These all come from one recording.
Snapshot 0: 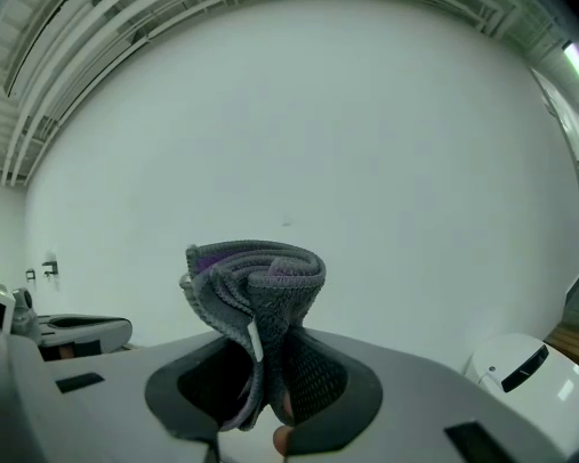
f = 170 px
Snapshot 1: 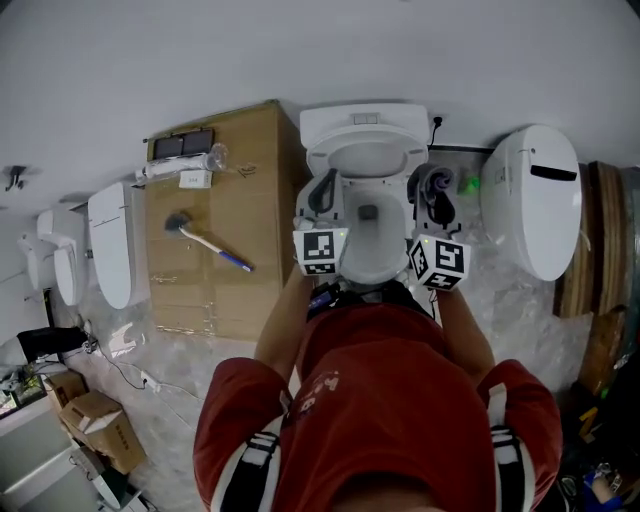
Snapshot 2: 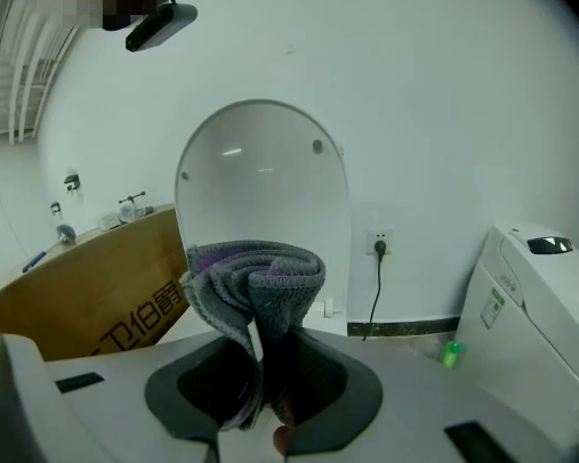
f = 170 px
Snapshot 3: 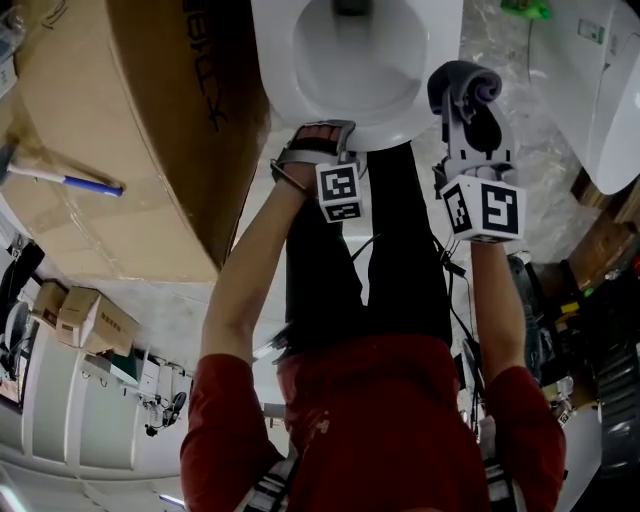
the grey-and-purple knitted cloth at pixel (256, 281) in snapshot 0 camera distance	3.4 inches
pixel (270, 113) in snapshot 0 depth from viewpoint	20.3 inches
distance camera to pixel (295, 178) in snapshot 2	11.2 inches
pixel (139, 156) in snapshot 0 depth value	21.4 inches
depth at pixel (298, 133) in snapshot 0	19.7 inches
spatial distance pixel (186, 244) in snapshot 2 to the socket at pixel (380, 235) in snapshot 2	21.4 inches
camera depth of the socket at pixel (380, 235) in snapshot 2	20.1 inches
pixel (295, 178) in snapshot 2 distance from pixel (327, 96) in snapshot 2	13.2 inches
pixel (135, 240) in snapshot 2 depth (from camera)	12.4 inches
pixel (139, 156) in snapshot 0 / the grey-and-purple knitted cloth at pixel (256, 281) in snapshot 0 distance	32.9 inches
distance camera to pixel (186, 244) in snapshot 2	14.0 inches
